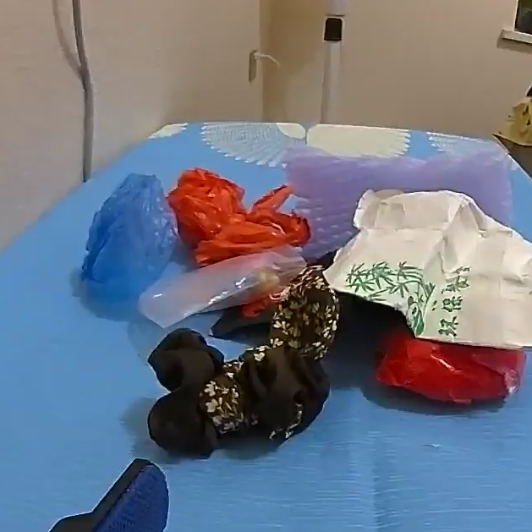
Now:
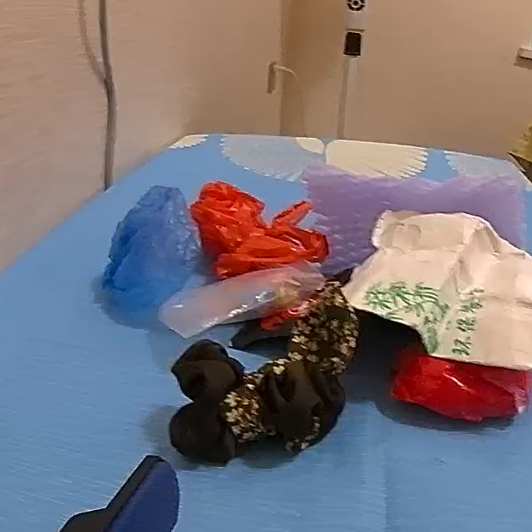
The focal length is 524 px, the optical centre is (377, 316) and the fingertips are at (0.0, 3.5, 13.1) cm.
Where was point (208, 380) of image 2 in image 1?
[186, 369]
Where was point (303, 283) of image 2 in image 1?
[284, 268]
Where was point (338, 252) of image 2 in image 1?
[320, 235]
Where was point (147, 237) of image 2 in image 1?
[124, 226]
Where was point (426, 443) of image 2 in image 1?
[416, 429]
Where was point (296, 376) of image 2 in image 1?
[277, 363]
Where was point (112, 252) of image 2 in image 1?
[89, 243]
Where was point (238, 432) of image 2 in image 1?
[219, 423]
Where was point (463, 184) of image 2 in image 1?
[447, 162]
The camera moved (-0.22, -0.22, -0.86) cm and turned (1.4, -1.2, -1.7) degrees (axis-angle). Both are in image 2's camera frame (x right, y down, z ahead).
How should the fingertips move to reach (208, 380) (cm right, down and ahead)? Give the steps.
Match in image 1: (186, 369)
Lens distortion: too large to triangulate
Depth ≈ 20.6 cm
Right of the camera ≈ -7.0 cm
Down from the camera ≈ 2.6 cm
Offset = (right, down, depth) - fingertips = (-7.0, 2.6, 20.6) - (0.0, 3.5, 13.1) = (-7.0, -0.9, 7.5) cm
Between the fingers? no
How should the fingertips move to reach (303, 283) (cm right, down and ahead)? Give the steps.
Match in image 1: (284, 268)
Lens distortion: small
Without the rotation = (284, 268) rotated by (-1.4, 1.2, 1.7) degrees = (297, 278)
Shift in x = 297 - 303 = -6 px, too small to triangulate
Depth ≈ 31.3 cm
Right of the camera = (x - centre x) · depth / focal length = (303 - 377) · 31.3 / 524 = -4.4 cm
Down from the camera = (y - centre y) · depth / focal length = (283 - 316) · 31.3 / 524 = -2.0 cm
Offset = (right, down, depth) - fingertips = (-4.4, -2.0, 31.3) - (0.0, 3.5, 13.1) = (-4.4, -5.5, 18.2) cm
Between the fingers? no
